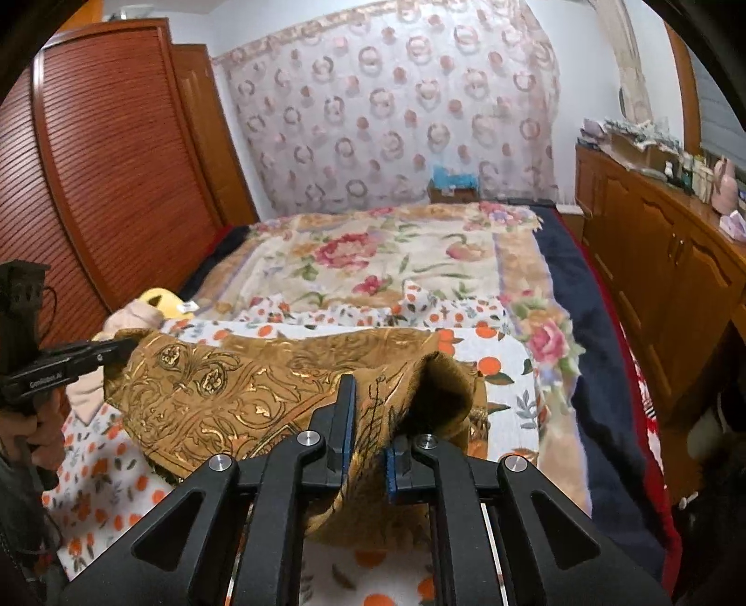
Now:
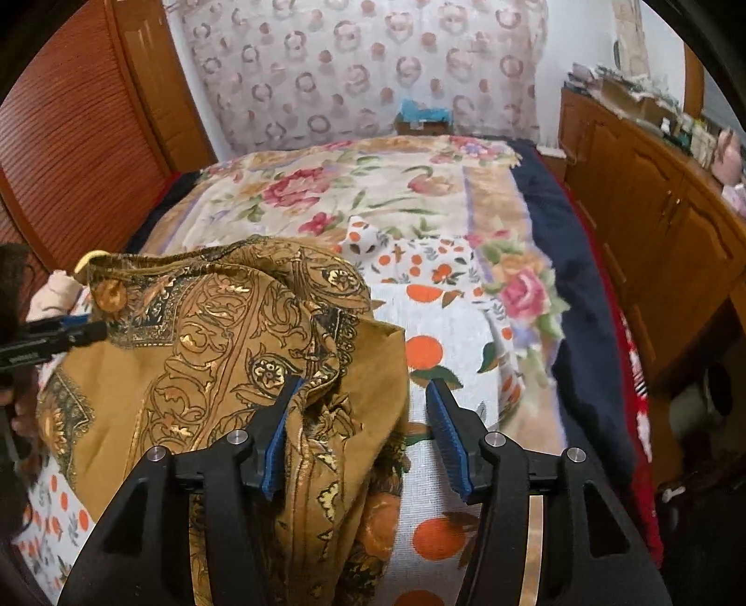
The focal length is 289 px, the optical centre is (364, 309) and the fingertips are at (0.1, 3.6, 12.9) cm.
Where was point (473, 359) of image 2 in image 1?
[518, 367]
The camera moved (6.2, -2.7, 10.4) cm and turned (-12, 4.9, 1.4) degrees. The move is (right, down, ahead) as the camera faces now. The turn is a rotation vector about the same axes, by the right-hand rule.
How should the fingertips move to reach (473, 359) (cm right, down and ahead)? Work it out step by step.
Match in image 1: (518, 367)
Lens distortion: too large to triangulate
Depth ≈ 13.8 cm
Right of the camera ≈ 5.5 cm
Down from the camera ≈ 2.5 cm
Offset = (right, down, depth) − fingertips = (5.5, 2.5, 13.8) − (0.1, 3.6, 12.9) = (5.4, -1.1, 0.9) cm
Between the fingers? no
